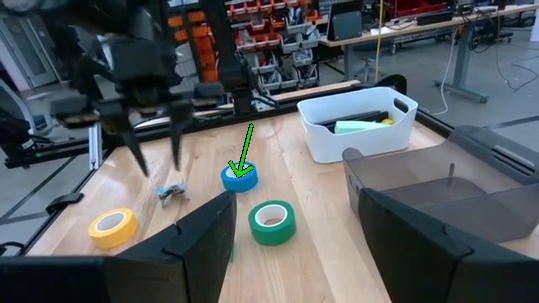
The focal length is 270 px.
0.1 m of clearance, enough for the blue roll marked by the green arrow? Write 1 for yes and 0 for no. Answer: 1
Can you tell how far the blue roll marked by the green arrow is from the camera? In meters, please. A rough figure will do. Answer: 0.47
